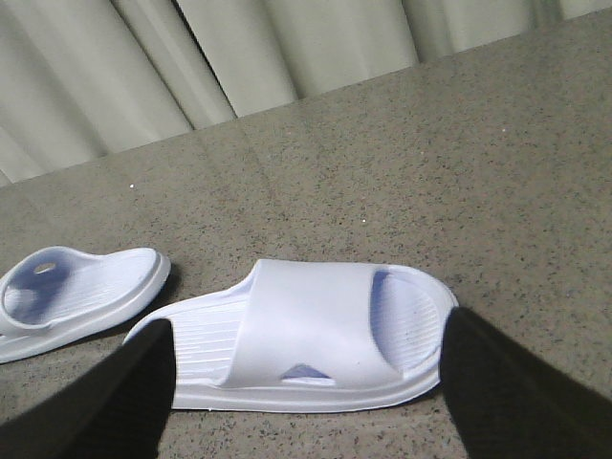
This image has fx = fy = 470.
* **camera-to-surface at (133, 256) distance:** 44.1 cm
* **the surface at (538, 341) observed depth:** 26.6 cm
* **d(the surface at (452, 396), the surface at (133, 256)):** 38.7 cm
* **line length the surface at (539, 373) to the surface at (538, 341):** 20.8 cm
* **distance from camera to the surface at (370, 423):** 26.6 cm
